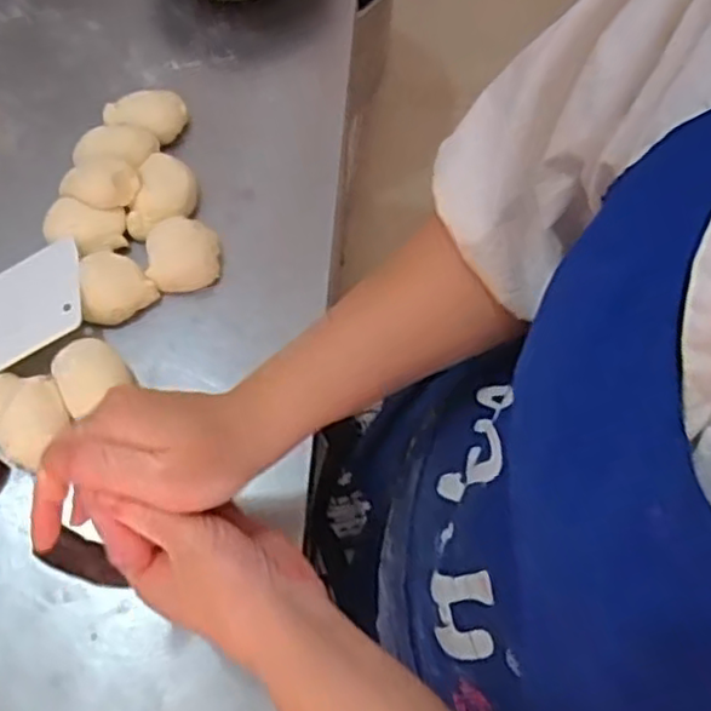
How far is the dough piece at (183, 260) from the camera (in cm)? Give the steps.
Opposite edges: (182, 216), (182, 294)
Physical span: about 6.6 cm
Span in pixels = 294 - 216 = 78 px
Focal length: about 770 px
Depth = focal length * physical span / span in pixels = 770 * 6.6 / 78 = 65.2 cm
